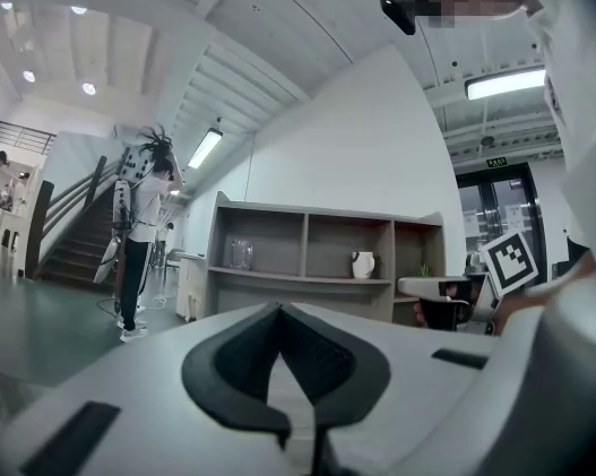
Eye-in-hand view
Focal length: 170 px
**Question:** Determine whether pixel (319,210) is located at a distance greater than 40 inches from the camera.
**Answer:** Nope

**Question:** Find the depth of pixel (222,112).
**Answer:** Looks like 175.0 centimetres.

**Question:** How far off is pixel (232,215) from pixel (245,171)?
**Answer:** About 182.2 centimetres.

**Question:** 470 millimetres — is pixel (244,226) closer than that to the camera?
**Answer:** Nope

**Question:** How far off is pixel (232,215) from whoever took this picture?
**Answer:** I'd estimate 61.8 centimetres.

